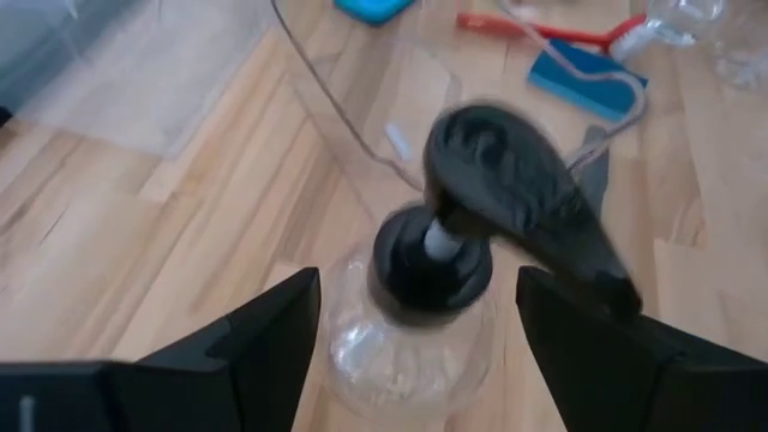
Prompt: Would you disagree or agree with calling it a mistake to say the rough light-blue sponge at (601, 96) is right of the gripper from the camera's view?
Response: disagree

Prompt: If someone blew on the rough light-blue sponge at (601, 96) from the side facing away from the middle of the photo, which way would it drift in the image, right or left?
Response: left

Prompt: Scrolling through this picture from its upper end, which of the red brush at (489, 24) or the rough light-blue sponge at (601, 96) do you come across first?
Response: the red brush

